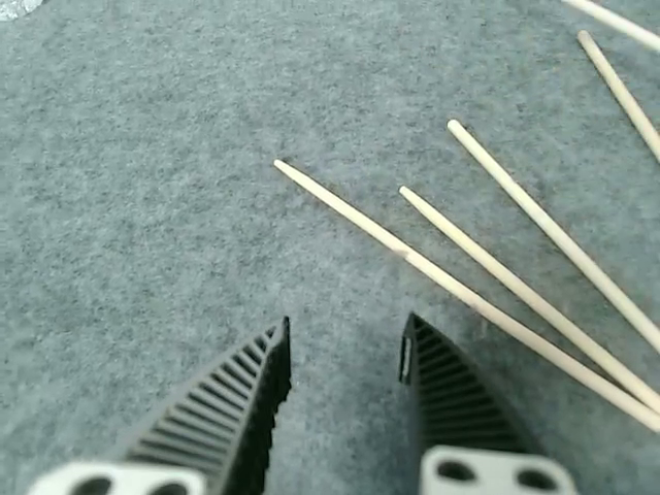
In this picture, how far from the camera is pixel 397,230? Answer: 21.5 cm.
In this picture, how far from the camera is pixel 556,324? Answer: 18.3 cm.
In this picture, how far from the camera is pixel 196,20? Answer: 31.8 cm.
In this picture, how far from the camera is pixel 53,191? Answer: 25.5 cm.
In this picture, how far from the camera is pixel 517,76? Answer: 25.3 cm.
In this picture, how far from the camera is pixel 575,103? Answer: 23.9 cm.
